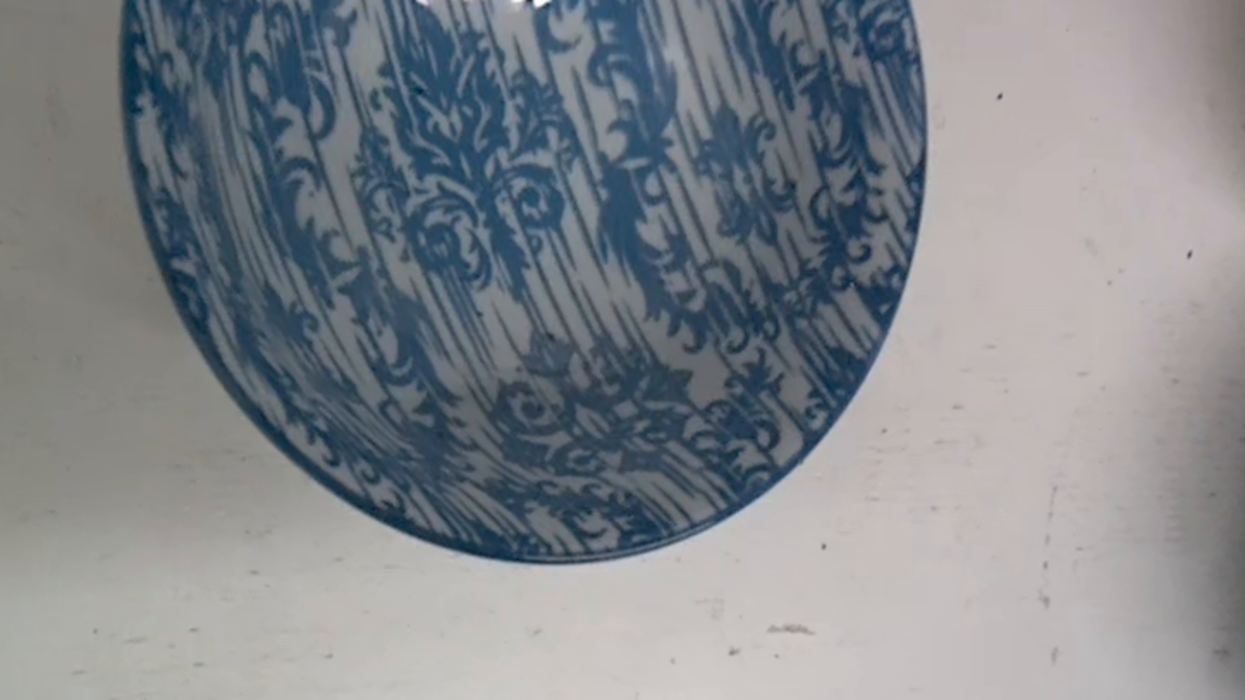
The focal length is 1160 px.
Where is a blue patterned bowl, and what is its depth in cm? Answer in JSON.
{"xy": [527, 59], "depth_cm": 20.6}
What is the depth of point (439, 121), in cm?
20.3
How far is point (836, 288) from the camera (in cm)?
18.9
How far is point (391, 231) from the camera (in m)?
0.200
